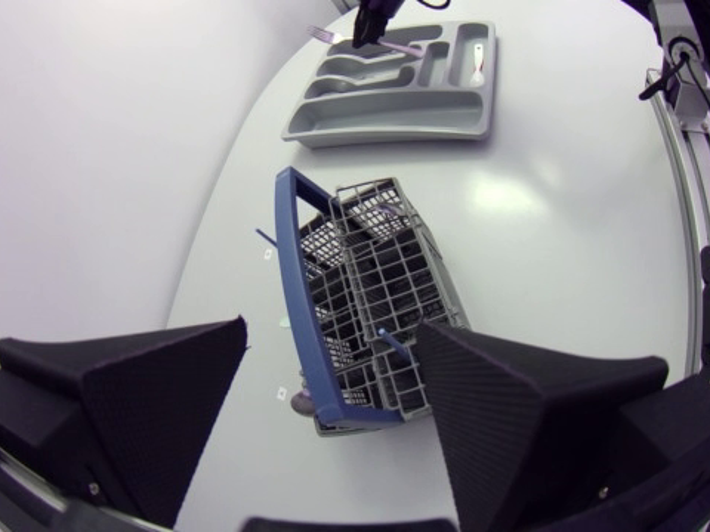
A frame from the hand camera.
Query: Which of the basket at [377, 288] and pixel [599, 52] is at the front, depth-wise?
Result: Of the basket at [377, 288] and pixel [599, 52], the camera is closer to the basket at [377, 288].
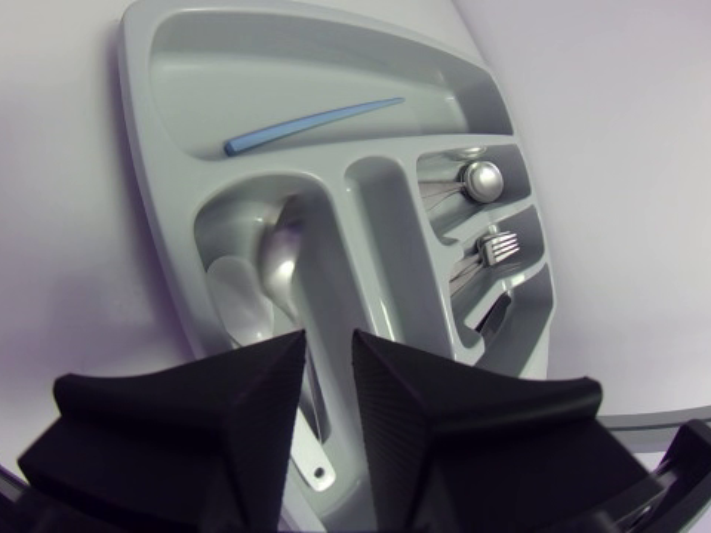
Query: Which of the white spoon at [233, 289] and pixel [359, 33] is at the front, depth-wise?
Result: Of the white spoon at [233, 289] and pixel [359, 33], the camera is closer to the white spoon at [233, 289].
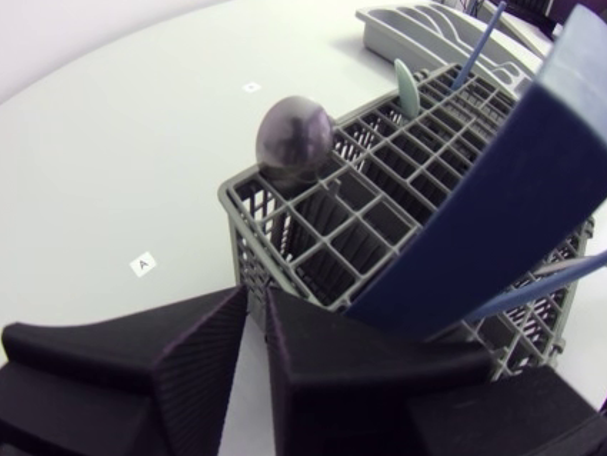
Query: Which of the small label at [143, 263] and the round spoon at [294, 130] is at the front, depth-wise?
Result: Of the small label at [143, 263] and the round spoon at [294, 130], the camera is closer to the round spoon.
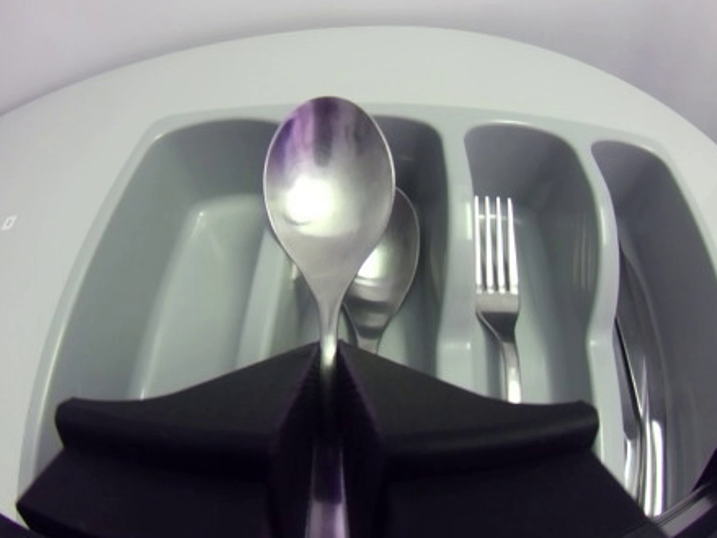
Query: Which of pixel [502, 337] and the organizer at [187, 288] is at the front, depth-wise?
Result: Of pixel [502, 337] and the organizer at [187, 288], the camera is closer to pixel [502, 337].
